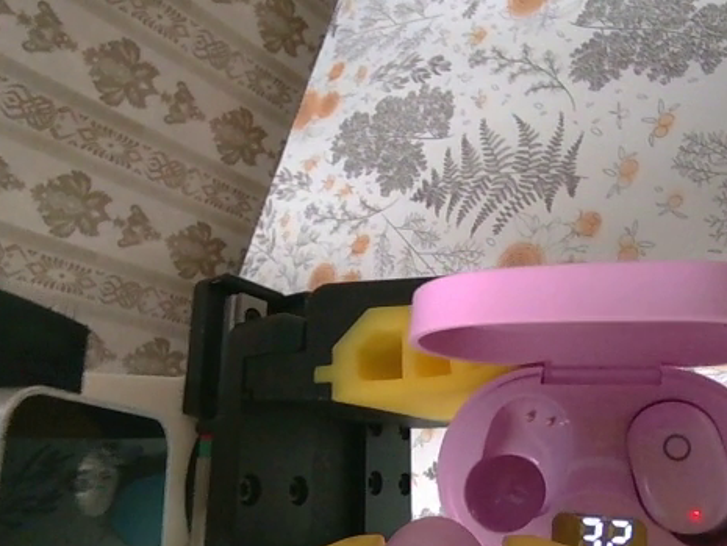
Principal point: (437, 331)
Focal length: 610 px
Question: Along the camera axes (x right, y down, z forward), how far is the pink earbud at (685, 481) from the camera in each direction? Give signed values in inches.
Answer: (1.6, 1.0, 3.9)

